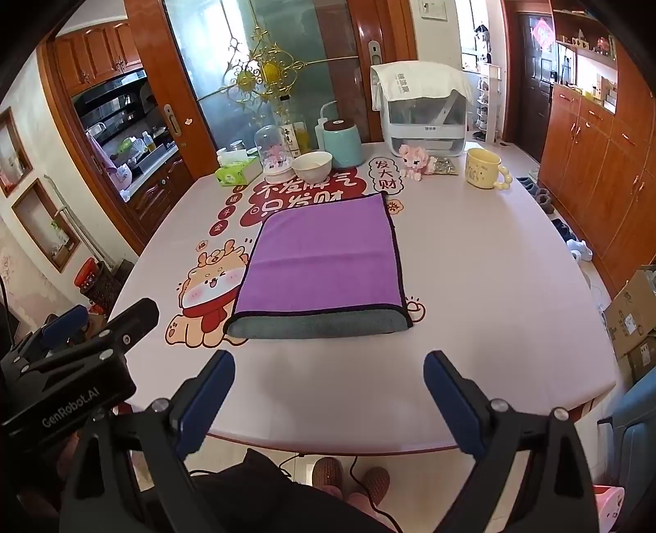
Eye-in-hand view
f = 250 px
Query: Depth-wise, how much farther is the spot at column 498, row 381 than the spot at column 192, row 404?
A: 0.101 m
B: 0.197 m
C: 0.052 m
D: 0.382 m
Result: B: 0.197 m
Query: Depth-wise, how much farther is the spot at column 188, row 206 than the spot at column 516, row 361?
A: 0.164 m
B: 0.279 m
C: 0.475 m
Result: C: 0.475 m
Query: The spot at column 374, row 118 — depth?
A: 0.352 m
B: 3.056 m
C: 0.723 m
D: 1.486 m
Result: C: 0.723 m
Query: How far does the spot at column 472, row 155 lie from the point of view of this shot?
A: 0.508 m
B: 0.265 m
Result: A: 0.508 m
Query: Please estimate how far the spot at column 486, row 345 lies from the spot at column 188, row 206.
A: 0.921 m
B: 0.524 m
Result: A: 0.921 m
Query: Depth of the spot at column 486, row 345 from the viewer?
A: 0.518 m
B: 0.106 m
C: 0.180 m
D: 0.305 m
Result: D: 0.305 m
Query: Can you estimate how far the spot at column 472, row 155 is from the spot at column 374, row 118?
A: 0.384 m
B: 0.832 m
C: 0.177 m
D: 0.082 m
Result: A: 0.384 m
